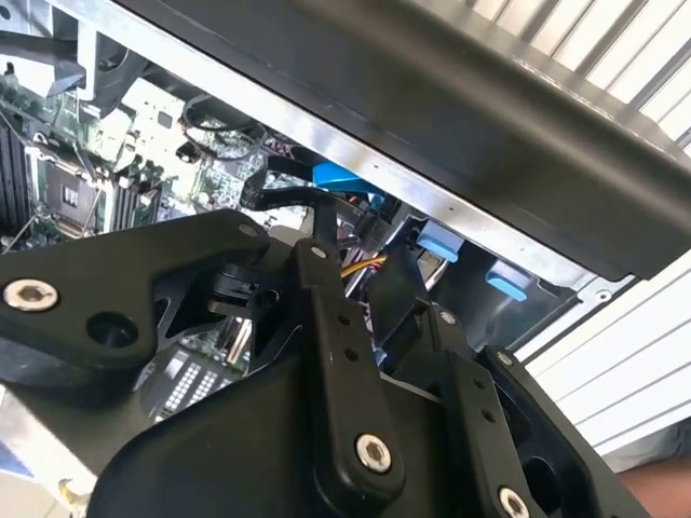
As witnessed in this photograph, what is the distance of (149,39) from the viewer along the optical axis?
13.0 cm

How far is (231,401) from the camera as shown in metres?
0.070

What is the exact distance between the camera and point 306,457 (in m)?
0.067

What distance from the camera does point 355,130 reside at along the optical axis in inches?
5.21

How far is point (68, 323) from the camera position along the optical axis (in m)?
0.064

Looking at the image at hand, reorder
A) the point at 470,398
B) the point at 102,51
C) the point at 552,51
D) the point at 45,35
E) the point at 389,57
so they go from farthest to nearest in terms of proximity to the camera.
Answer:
the point at 552,51 → the point at 45,35 → the point at 102,51 → the point at 389,57 → the point at 470,398

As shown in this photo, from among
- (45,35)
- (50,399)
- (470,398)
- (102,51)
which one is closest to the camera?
(50,399)

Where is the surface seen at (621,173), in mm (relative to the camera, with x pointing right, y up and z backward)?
(81, 25, -124)

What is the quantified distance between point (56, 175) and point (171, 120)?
5.54 inches

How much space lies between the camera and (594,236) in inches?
5.25

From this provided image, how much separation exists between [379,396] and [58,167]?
403 millimetres

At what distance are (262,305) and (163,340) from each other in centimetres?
2.6

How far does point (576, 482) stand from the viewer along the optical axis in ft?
0.280

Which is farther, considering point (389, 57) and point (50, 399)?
point (389, 57)

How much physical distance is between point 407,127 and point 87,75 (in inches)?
4.58

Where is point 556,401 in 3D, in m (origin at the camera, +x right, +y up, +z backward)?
(0.215, -0.146, -0.429)

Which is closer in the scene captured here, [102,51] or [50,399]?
[50,399]

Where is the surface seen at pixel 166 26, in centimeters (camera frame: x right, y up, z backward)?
(-5.3, 7.0, -12.7)

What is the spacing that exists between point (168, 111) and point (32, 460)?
0.298 m

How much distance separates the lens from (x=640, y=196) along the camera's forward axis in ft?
0.412

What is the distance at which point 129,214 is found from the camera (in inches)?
14.74

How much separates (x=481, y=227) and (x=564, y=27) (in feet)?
0.572

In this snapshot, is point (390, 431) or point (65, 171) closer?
point (390, 431)
